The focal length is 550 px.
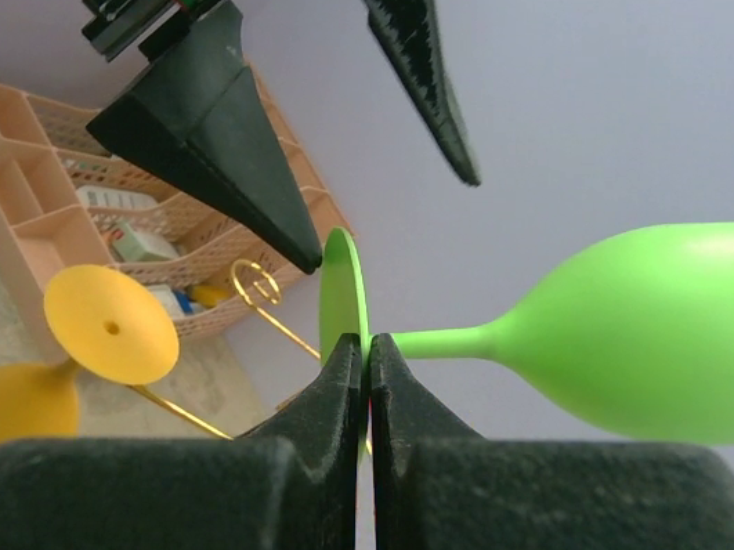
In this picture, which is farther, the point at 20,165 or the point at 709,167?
the point at 709,167

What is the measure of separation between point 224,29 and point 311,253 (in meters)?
0.090

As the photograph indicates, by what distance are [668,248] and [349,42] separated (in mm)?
719

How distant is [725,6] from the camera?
0.641 m

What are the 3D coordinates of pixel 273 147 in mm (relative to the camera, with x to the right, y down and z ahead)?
(-33, -44, 190)

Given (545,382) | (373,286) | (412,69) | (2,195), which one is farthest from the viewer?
(373,286)

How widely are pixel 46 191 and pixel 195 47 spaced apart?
0.545 metres

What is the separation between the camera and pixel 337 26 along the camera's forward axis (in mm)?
799

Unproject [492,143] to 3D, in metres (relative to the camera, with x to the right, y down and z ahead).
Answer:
(0.172, -0.180, 0.742)

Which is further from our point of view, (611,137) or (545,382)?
(611,137)

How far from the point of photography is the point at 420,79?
0.145 metres

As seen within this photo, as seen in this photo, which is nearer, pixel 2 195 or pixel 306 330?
pixel 2 195

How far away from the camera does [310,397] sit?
0.098 m

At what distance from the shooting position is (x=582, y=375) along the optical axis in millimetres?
167

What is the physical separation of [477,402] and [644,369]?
63.0cm

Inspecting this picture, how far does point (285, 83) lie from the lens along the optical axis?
82.7 cm

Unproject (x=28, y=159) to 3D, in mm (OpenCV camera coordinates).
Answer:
(-385, -131, 616)

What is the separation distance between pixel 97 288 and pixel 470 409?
0.592m

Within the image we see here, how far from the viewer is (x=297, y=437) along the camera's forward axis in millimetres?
79

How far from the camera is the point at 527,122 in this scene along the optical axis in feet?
2.386

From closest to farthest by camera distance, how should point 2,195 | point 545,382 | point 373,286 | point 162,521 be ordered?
1. point 162,521
2. point 545,382
3. point 2,195
4. point 373,286

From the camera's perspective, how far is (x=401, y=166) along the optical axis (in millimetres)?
782

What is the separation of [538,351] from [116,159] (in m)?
0.727
